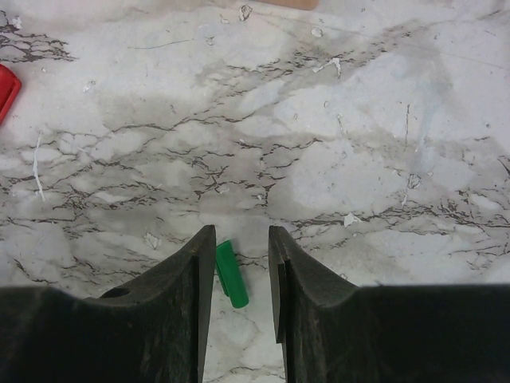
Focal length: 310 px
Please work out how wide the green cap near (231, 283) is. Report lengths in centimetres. 1.3 centimetres
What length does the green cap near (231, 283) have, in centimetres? 4.2 centimetres
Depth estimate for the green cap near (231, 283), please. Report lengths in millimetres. 189 millimetres
